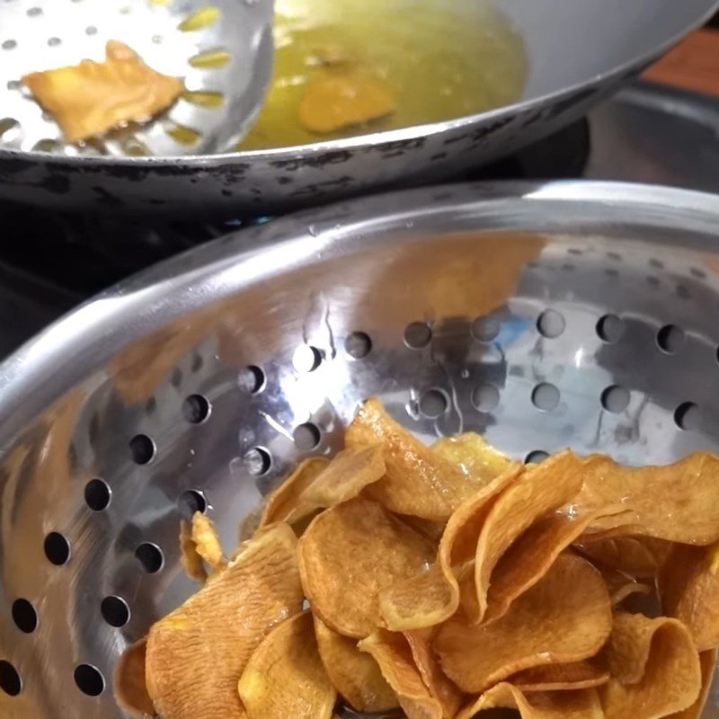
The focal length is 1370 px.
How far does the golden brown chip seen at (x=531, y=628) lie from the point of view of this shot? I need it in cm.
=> 38.4 centimetres
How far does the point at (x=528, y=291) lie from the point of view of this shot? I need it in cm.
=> 45.0 centimetres
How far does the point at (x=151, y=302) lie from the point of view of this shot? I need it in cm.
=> 41.6 centimetres
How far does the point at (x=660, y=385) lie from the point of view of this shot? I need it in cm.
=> 44.4 centimetres
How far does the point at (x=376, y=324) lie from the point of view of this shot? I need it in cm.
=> 45.0 centimetres
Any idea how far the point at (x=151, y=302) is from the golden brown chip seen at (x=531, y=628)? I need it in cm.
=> 14.9 centimetres
